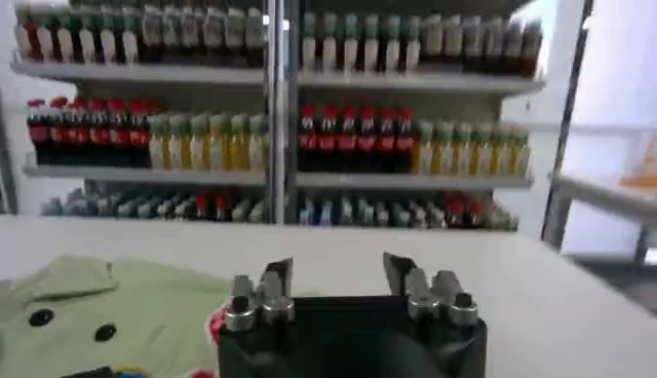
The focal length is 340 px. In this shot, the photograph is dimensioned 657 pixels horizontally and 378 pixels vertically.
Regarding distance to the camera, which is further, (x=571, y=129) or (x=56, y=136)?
(x=571, y=129)

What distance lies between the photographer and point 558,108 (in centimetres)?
172.5

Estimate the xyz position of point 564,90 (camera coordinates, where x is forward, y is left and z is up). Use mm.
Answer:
(1699, -1169, 529)

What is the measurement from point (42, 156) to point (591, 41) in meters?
2.293

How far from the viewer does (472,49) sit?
0.825m

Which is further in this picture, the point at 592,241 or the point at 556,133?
the point at 592,241

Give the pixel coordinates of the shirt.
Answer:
(114, 309)

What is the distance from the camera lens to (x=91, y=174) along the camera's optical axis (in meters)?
0.844

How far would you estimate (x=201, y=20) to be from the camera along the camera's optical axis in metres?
0.809

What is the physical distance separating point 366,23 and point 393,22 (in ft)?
0.210

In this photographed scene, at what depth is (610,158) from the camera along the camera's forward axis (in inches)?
74.51

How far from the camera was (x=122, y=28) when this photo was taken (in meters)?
0.816

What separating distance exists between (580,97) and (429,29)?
4.762 ft

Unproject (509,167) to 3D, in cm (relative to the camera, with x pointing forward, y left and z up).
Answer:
(88.8, -46.5, 7.3)

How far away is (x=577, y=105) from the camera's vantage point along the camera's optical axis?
1.791m

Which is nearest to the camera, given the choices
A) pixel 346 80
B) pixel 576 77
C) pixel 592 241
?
pixel 346 80

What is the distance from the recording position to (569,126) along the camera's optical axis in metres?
1.753

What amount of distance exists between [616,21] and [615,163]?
0.751 metres
